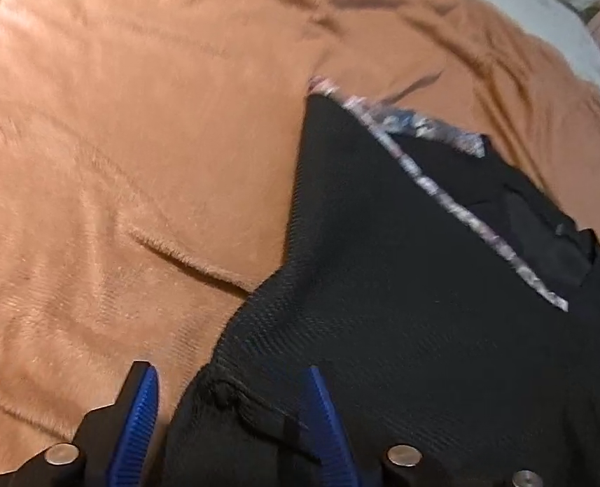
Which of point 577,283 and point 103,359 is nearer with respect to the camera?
point 103,359

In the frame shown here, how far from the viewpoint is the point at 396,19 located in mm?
346

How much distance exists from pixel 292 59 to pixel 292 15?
0.161 feet

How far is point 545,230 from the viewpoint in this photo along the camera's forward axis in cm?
32.6

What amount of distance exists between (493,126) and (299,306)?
27.6 cm

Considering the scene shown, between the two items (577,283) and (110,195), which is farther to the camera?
(577,283)

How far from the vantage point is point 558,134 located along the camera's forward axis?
41.0 centimetres

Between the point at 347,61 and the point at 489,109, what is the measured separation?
0.502ft

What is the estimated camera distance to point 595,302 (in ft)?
1.058

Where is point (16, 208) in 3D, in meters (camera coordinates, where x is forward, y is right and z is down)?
(0.152, -0.117, -0.016)

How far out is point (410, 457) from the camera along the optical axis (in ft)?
0.249

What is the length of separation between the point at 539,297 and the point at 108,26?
337mm

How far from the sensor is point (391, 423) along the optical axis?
0.176m

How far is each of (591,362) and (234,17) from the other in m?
0.373

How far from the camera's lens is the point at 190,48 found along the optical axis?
24.0cm

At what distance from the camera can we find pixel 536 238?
12.29 inches

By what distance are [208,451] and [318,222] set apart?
0.380ft

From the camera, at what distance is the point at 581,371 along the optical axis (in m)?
0.269

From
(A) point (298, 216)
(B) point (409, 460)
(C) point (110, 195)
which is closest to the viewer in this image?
(B) point (409, 460)

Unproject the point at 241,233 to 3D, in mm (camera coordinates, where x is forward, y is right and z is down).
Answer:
(196, -27, -5)

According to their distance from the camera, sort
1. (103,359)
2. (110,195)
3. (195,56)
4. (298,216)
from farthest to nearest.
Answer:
(195,56) > (298,216) > (110,195) > (103,359)

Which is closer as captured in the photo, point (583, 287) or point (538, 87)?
point (583, 287)

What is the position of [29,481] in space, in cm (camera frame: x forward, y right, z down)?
(5.5, -4.5, 4.1)
